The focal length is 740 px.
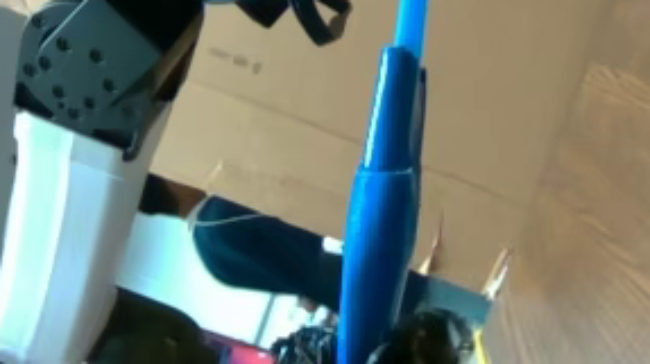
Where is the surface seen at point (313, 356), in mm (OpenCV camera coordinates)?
(-1, 19, 85)

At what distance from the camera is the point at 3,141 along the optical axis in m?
3.963

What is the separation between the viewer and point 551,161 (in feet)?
3.227

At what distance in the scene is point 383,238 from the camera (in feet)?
0.272

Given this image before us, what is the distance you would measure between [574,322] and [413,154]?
28.98 inches

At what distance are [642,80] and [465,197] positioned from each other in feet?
1.144

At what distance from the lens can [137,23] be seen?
290 millimetres

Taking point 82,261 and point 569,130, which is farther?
point 569,130

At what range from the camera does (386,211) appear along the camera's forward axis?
0.273ft

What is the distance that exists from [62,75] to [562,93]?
846 millimetres

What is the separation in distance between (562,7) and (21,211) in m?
0.829

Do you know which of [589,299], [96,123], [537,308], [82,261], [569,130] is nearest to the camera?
[96,123]

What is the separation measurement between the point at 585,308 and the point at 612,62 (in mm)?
319

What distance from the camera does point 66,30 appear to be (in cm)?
29.3

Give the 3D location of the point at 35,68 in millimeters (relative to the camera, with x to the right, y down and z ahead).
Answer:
(-118, -47, 305)

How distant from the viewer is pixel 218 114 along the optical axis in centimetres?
106.9

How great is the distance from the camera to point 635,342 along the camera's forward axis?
0.633m

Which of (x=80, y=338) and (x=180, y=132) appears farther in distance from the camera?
(x=180, y=132)

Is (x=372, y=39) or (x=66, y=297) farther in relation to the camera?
(x=372, y=39)

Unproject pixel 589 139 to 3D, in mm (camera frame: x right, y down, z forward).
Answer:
(324, -53, 878)

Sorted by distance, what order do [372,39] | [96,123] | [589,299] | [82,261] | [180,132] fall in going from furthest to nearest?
[180,132] → [372,39] → [589,299] → [82,261] → [96,123]

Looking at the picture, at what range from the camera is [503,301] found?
997mm

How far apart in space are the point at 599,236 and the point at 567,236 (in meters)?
0.084
